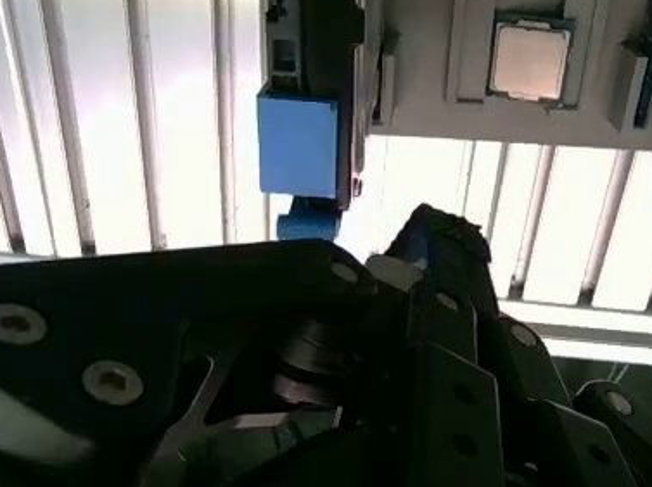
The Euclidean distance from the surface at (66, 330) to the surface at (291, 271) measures 4 centimetres.
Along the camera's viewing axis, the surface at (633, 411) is 11 centimetres out.
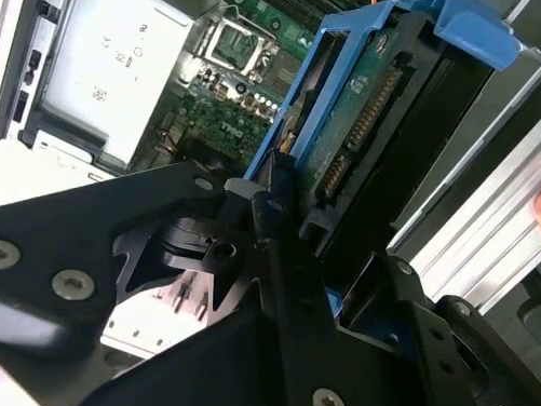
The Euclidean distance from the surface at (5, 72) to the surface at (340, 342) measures 34 centimetres.
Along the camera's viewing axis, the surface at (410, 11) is 12 centimetres out.
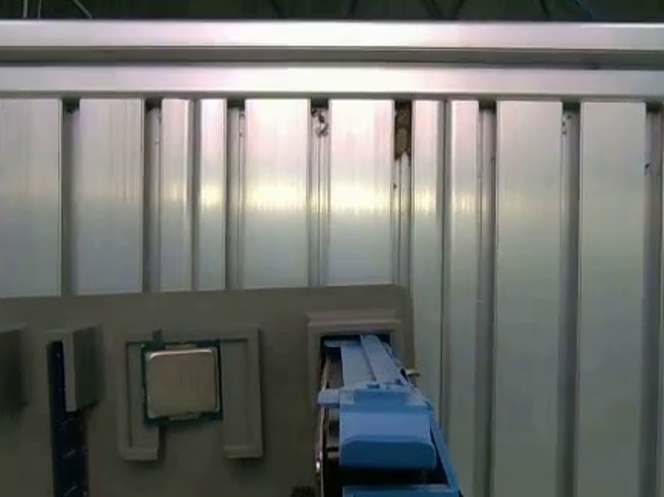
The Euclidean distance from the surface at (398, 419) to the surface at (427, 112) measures 20 centimetres.
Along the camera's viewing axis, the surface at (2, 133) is 30 centimetres out.
